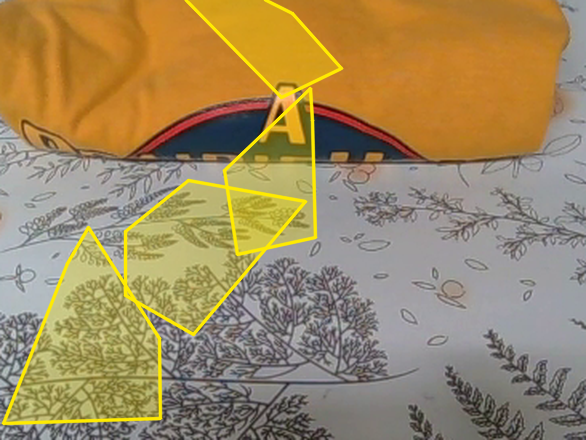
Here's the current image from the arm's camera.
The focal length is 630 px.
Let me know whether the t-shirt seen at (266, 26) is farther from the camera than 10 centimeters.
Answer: yes
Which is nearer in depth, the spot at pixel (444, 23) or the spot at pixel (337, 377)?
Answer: spot at pixel (337, 377)
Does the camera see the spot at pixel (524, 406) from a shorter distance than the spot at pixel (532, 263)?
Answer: yes
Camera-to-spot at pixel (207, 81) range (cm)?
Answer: 23.1
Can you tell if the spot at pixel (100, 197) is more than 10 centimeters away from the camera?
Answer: yes
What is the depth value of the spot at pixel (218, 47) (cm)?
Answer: 23.6
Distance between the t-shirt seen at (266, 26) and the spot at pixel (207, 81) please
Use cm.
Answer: 3.1
